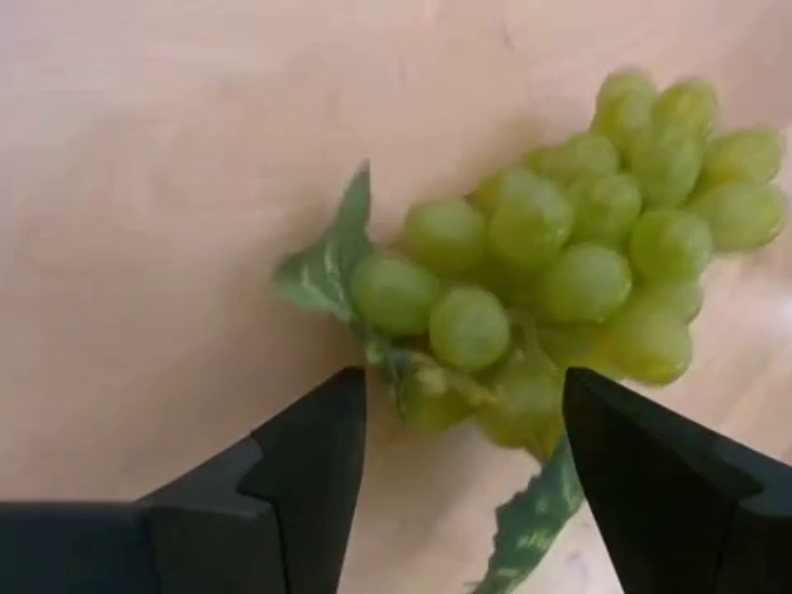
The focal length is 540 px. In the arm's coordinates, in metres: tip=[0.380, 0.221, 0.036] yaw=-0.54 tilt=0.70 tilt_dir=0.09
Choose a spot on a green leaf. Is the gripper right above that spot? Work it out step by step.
Green leaf: pixel (535, 513)
Where the gripper would land: (462, 395)
Error right in the picture ≈ 0.011 m
Error up in the picture ≈ -0.025 m
Picture right, in the arm's axes = (cos(yaw), sin(yaw)) = (cos(-0.54), sin(-0.54)) = (0.858, -0.514)
Picture up, in the arm's axes = (-sin(yaw), cos(yaw)) = (0.514, 0.858)
Move = error right × picture right + error up × picture up = 0.011 × (0.858, -0.514) + (-0.025) × (0.514, 0.858) = (-0.003, -0.027) m
Goal = tip + move = (0.380, 0.221) + (-0.003, -0.027) = (0.377, 0.194) m
Distance to move = √((-0.003)² + (-0.027)²) = 0.027 m
Lined up (within 0.02 m)? 0.027 ≥ 0.02, so no
